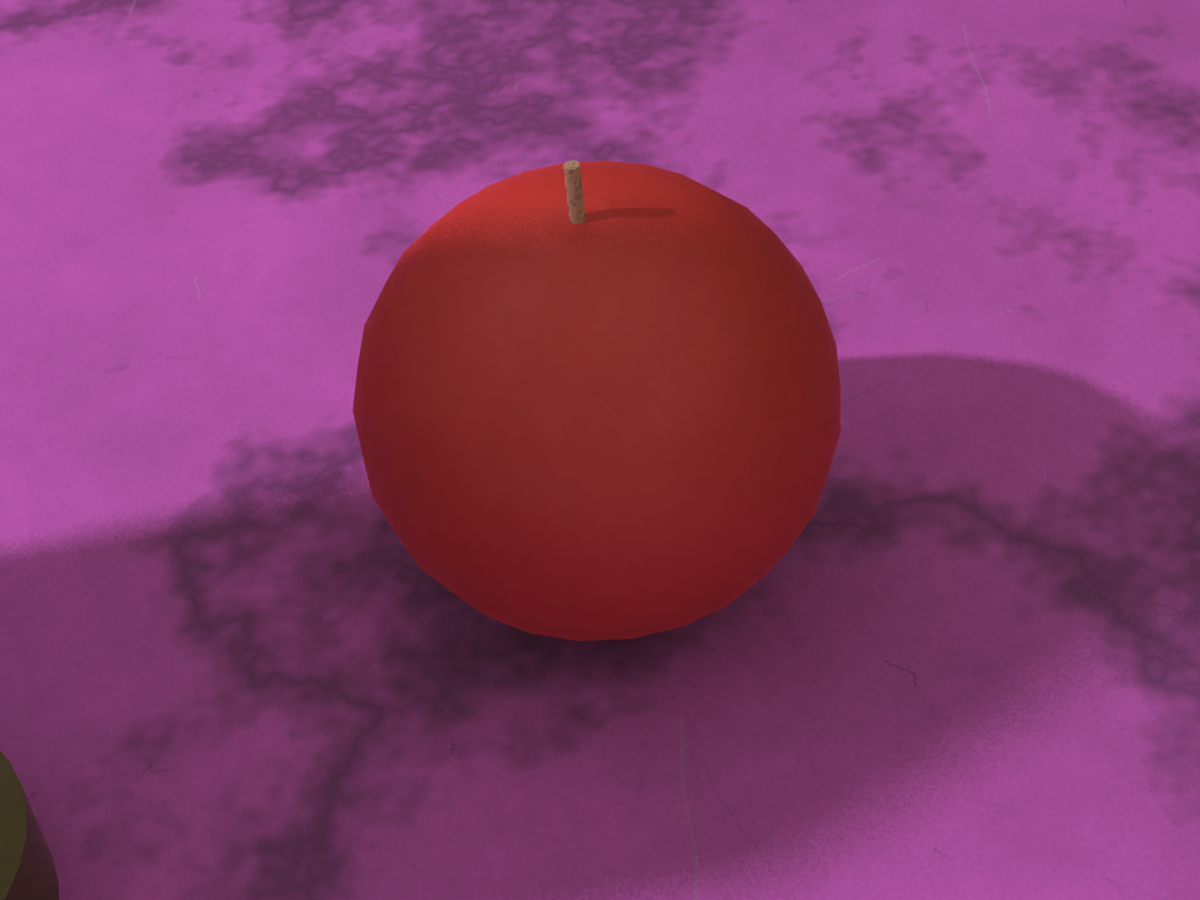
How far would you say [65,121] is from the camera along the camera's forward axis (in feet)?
1.63

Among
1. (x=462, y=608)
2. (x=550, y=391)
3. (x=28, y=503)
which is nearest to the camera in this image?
(x=550, y=391)

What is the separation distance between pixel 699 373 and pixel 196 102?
229 millimetres

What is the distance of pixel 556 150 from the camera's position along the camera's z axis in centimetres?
47.0

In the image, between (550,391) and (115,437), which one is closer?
(550,391)

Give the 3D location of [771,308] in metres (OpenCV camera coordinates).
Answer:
(0.027, -0.022, 0.321)

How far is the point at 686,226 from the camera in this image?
0.32 m

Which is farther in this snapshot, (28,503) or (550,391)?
(28,503)

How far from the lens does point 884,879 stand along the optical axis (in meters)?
0.32

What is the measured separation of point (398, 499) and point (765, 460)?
0.06m

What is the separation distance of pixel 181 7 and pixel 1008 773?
12.32 inches

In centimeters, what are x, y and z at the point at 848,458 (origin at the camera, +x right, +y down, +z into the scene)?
(4.6, 0.2, 38.7)

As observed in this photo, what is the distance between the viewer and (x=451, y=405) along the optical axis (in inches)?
12.35

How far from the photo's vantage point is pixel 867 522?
37.4cm

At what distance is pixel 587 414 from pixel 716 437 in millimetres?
20

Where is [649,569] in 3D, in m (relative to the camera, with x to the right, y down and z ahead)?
(0.008, 0.018, 0.319)

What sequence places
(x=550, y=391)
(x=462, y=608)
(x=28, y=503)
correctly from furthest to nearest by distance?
(x=28, y=503), (x=462, y=608), (x=550, y=391)

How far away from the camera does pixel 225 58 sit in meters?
0.51

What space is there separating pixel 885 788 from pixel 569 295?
0.09 meters

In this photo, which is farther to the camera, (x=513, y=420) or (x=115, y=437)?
(x=115, y=437)

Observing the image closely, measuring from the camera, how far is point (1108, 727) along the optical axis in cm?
33.5

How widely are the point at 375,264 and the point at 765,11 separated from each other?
0.13 meters

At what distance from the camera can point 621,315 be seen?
311 millimetres
